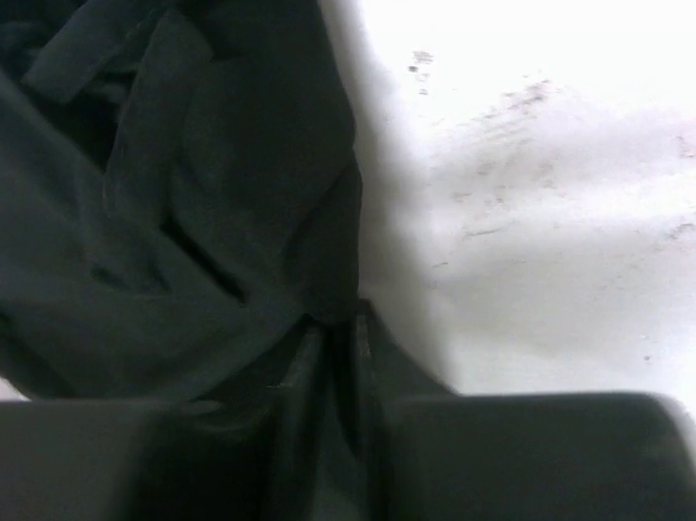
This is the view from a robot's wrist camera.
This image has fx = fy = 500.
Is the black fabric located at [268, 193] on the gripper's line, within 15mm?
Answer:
no
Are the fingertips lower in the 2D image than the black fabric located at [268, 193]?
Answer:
Yes.
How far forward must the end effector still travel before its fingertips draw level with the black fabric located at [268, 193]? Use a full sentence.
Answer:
Depth-wise, along the approach, the black fabric located at [268, 193] lies in front of the fingers by 33mm.
